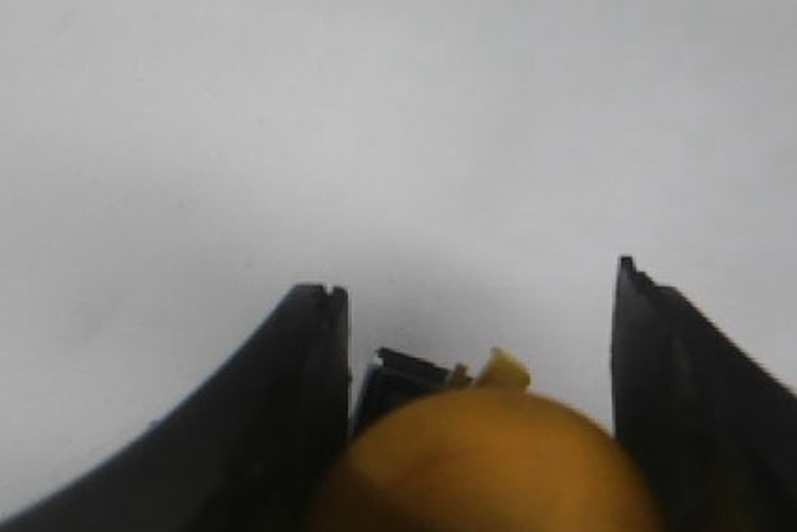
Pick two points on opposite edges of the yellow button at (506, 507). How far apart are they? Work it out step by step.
Real span ≈ 3.7 cm
Edge pixels: (311, 507), (657, 507)
Apparent span = 657 - 311 = 346 px
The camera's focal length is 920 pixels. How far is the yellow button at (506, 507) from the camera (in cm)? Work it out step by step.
Depth = focal length × real span / apparent span = 920 × 3.7 / 346 = 9.8 cm
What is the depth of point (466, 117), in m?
0.227
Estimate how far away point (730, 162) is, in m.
0.232
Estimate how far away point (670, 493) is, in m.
0.100
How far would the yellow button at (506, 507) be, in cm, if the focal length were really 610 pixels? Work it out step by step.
Depth = focal length × real span / apparent span = 610 × 3.7 / 346 = 6.5 cm
